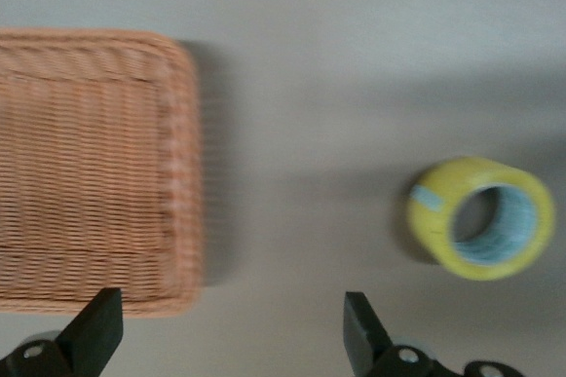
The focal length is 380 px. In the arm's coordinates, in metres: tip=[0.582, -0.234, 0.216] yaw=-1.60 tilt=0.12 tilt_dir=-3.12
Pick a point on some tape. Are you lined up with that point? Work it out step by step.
Tape: pixel (519, 232)
Where the gripper would land: (245, 188)
Error right in the image ≈ 0.255 m
Error up in the image ≈ -0.042 m
Image right, in the arm's axes = (cos(yaw), sin(yaw)) = (cos(-1.60), sin(-1.60)) = (-0.029, -1.000)
Image up, in the arm's axes = (-sin(yaw), cos(yaw)) = (1.000, -0.029)
Move = error right * image right + error up * image up = 0.255 * (-0.029, -1.000) + (-0.042) * (1.000, -0.029) = (-0.049, -0.254) m
New position = tip + move = (0.582, -0.234) + (-0.049, -0.254) = (0.533, -0.488) m
Distance to move = sqrt((-0.049)^2 + (-0.254)^2) = 0.259 m
Lined up (within 0.02 m)? 0.259 >= 0.02, so no
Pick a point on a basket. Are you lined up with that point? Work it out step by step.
Basket: pixel (73, 188)
Where the gripper would land: (245, 188)
Error right in the image ≈ -0.166 m
Error up in the image ≈ 0.005 m
Image right, in the arm's axes = (cos(yaw), sin(yaw)) = (cos(-1.60), sin(-1.60)) = (-0.029, -1.000)
Image up, in the arm's axes = (-sin(yaw), cos(yaw)) = (1.000, -0.029)
Move = error right * image right + error up * image up = -0.166 * (-0.029, -1.000) + 0.005 * (1.000, -0.029) = (0.010, 0.166) m
New position = tip + move = (0.582, -0.234) + (0.010, 0.166) = (0.592, -0.068) m
Distance to move = sqrt(0.010^2 + 0.166^2) = 0.166 m
Lined up (within 0.02 m)? 0.166 >= 0.02, so no
